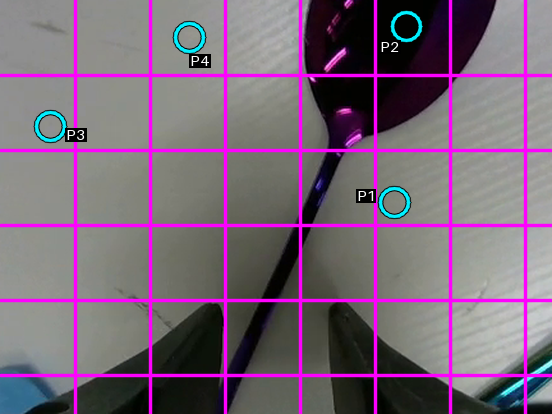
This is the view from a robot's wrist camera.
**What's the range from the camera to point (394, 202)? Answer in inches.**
I'd say 5.6 inches.

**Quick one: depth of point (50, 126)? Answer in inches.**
Close to 5.9 inches.

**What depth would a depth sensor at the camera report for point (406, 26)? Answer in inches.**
About 5.0 inches.

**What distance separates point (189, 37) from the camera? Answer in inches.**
Estimated at 5.5 inches.

